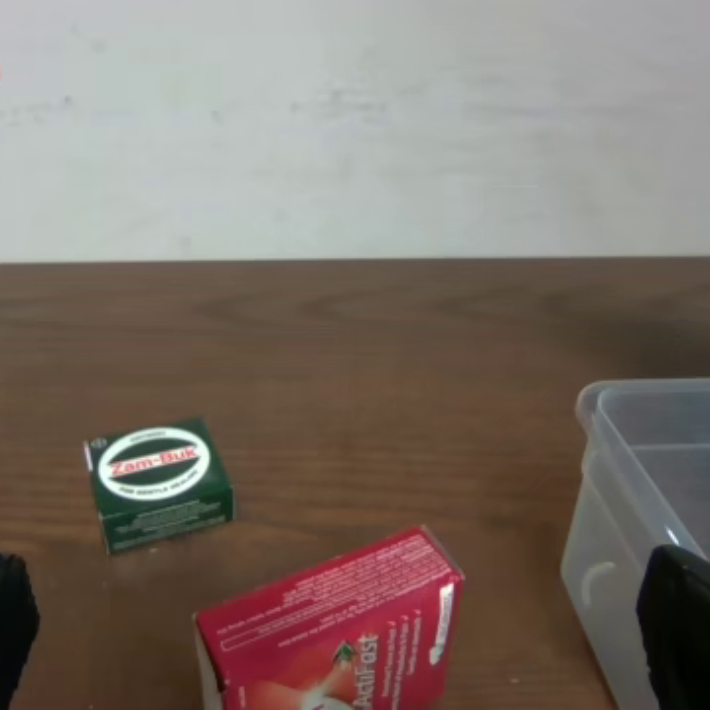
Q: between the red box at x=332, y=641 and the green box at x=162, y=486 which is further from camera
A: the green box
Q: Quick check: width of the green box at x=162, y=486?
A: approximately 6.2 cm
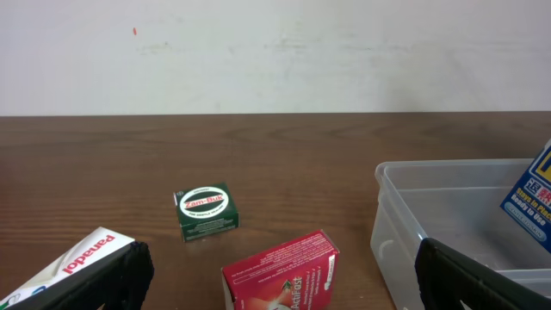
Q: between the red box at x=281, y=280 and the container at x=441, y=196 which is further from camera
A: the container
